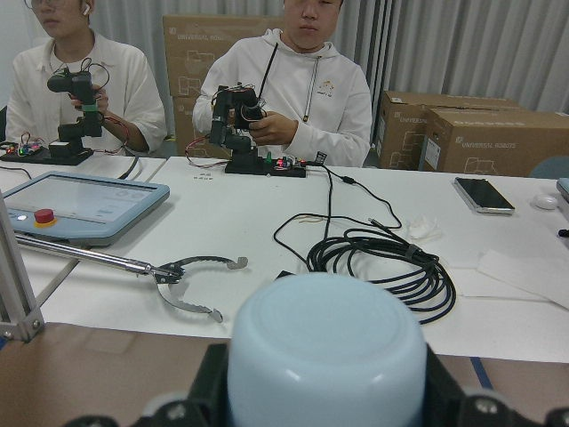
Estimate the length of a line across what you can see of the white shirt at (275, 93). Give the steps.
Physical size ≈ 56.7 cm
Opposite edges: (207, 76), (371, 119)
Apparent size = sqrt((371 - 207)^2 + (119 - 76)^2) = 170 px
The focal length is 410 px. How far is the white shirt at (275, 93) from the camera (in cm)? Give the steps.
Depth = focal length * physical size / apparent size = 410 * 56.7 / 170 = 136.7 cm
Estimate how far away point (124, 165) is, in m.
1.022
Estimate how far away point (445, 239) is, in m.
0.770
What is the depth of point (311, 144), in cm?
120.8
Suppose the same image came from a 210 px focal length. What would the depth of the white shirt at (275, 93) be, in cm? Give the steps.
Depth = focal length * physical size / apparent size = 210 * 56.7 / 170 = 70.0 cm
